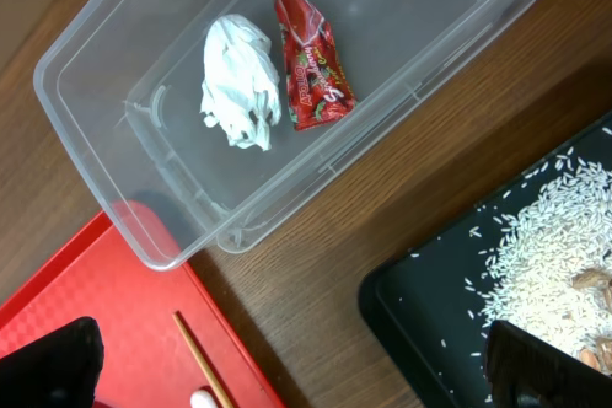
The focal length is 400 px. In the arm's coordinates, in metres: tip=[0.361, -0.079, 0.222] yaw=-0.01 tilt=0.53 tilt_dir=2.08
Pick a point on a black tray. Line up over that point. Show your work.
Black tray: at (414, 299)
Spot straight below the gripper: (374, 243)
Offset right in the image ≈ 0.030 m
Offset up in the image ≈ -0.042 m
Image right, in the arm's axes = (cos(yaw), sin(yaw)) = (cos(-0.01), sin(-0.01)) = (1.000, -0.010)
Image up, in the arm's axes = (-sin(yaw), cos(yaw)) = (0.010, 1.000)
Move = offset right · image right + offset up · image up = 0.030 · (1.000, -0.010) + (-0.042) · (0.010, 1.000) = (0.030, -0.042) m
Goal = tip + move = (0.361, -0.079) + (0.030, -0.042) = (0.391, -0.121) m
Distance to move = √(0.030² + (-0.042)²) = 0.052 m
Lined up to begin with (within 0.02 m)? 0.052 ≥ 0.02, so no
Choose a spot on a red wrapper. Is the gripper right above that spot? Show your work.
Red wrapper: at (322, 101)
Spot straight below the gripper: (374, 243)
Offset right in the image ≈ -0.036 m
Offset up in the image ≈ 0.110 m
Image right, in the arm's axes = (cos(yaw), sin(yaw)) = (cos(-0.01), sin(-0.01)) = (1.000, -0.010)
Image up, in the arm's axes = (-sin(yaw), cos(yaw)) = (0.010, 1.000)
Move = offset right · image right + offset up · image up = -0.036 · (1.000, -0.010) + 0.110 · (0.010, 1.000) = (-0.035, 0.110) m
Goal = tip + move = (0.361, -0.079) + (-0.035, 0.110) = (0.326, 0.031) m
Distance to move = √((-0.035)² + 0.110²) = 0.115 m
Lined up (within 0.02 m)? 0.115 ≥ 0.02, so no
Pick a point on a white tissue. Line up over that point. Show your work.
White tissue: at (242, 78)
Spot straight below the gripper: (374, 243)
Offset right in the image ≈ -0.099 m
Offset up in the image ≈ 0.131 m
Image right, in the arm's axes = (cos(yaw), sin(yaw)) = (cos(-0.01), sin(-0.01)) = (1.000, -0.010)
Image up, in the arm's axes = (-sin(yaw), cos(yaw)) = (0.010, 1.000)
Move = offset right · image right + offset up · image up = -0.099 · (1.000, -0.010) + 0.131 · (0.010, 1.000) = (-0.098, 0.132) m
Goal = tip + move = (0.361, -0.079) + (-0.098, 0.132) = (0.263, 0.053) m
Distance to move = √((-0.098)² + 0.132²) = 0.164 m
Lined up to begin with (within 0.02 m)? 0.164 ≥ 0.02, so no
